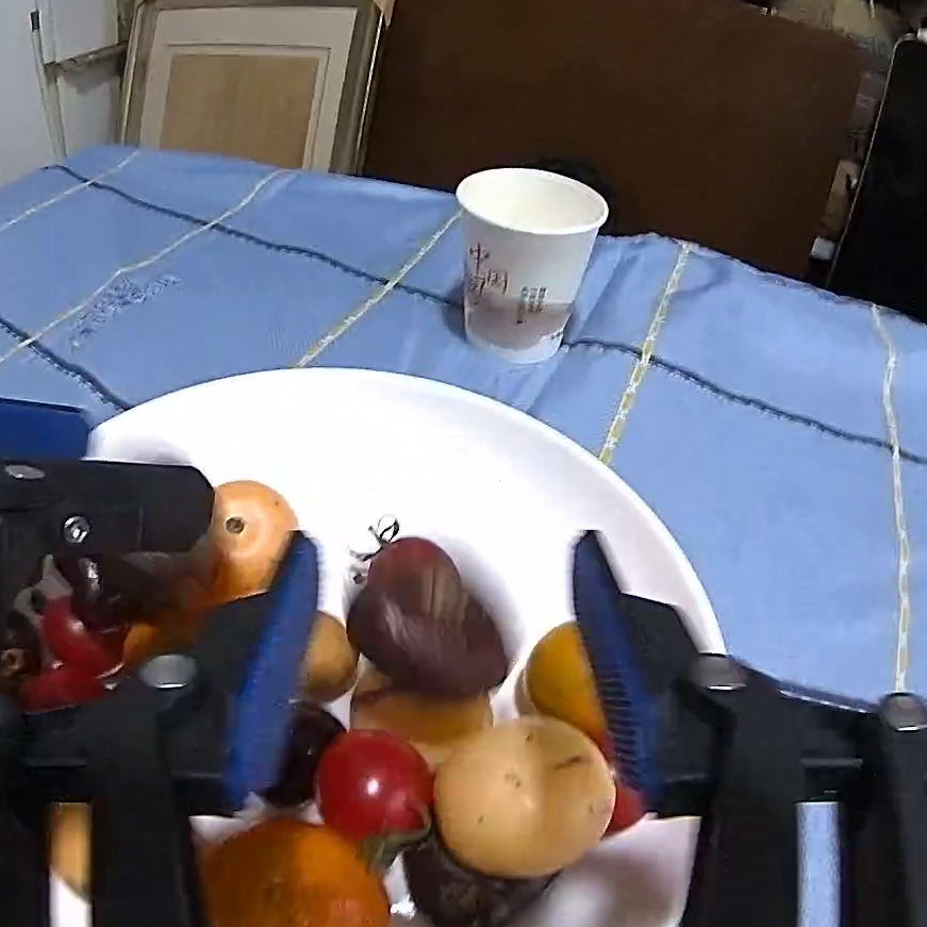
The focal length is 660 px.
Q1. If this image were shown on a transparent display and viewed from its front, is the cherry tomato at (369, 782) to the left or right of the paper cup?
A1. left

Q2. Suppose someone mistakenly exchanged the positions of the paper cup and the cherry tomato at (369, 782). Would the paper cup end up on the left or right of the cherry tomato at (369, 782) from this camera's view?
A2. left

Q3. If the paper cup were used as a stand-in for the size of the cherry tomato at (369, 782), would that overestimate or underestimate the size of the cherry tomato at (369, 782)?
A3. overestimate

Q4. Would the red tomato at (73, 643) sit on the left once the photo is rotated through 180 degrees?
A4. no

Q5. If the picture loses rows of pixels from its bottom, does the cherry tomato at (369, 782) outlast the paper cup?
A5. no

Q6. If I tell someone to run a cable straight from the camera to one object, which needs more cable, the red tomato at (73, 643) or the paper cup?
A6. the paper cup

